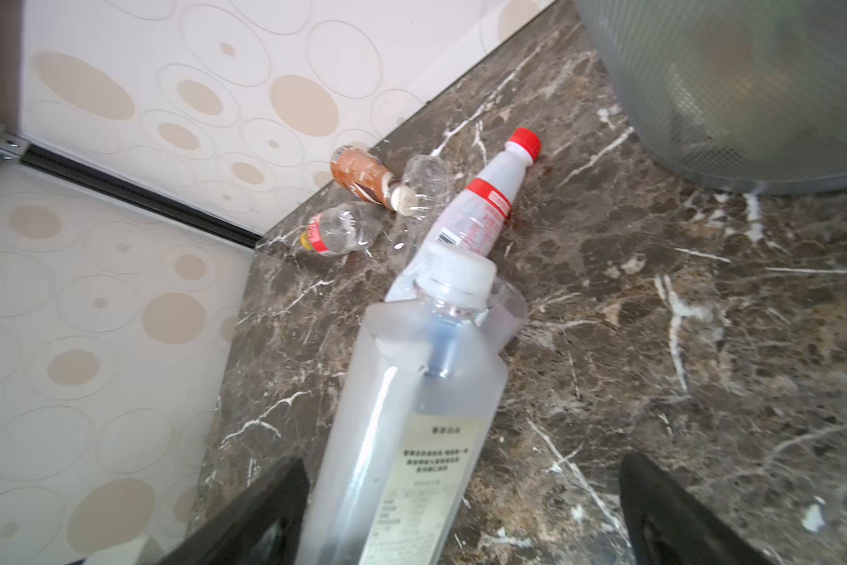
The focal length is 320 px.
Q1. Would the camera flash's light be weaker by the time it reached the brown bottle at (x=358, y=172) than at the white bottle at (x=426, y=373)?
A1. Yes.

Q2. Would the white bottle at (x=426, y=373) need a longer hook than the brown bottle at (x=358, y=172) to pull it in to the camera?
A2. No.

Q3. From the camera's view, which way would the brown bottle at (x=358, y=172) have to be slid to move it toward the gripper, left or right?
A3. Right.

